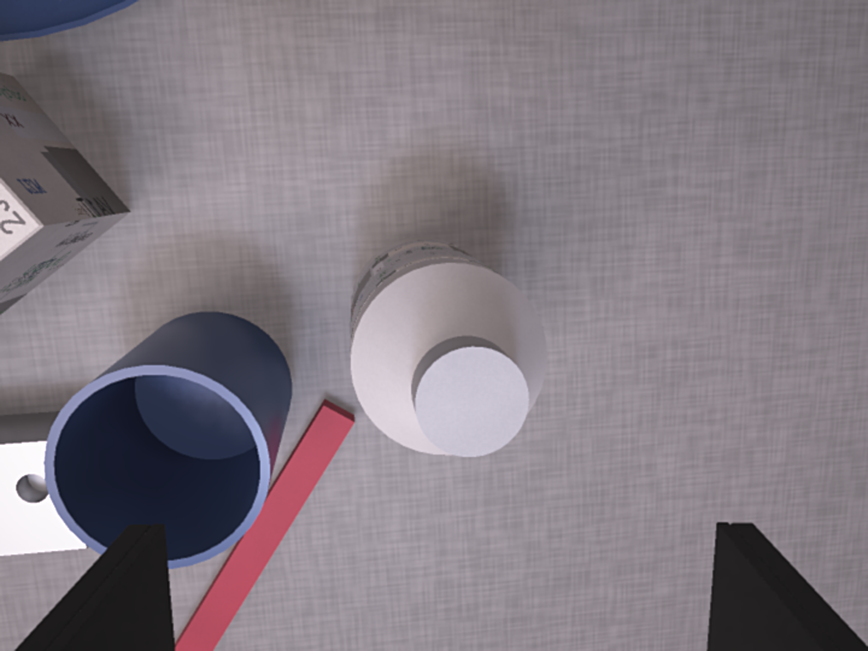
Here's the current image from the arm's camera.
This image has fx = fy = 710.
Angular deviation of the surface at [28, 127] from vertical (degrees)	0
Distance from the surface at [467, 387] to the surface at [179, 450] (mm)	184
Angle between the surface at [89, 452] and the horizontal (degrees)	90
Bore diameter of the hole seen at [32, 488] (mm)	13
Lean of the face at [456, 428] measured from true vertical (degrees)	90
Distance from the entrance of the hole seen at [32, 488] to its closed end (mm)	11
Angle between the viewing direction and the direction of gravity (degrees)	14
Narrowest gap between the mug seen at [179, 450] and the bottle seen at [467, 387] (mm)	33
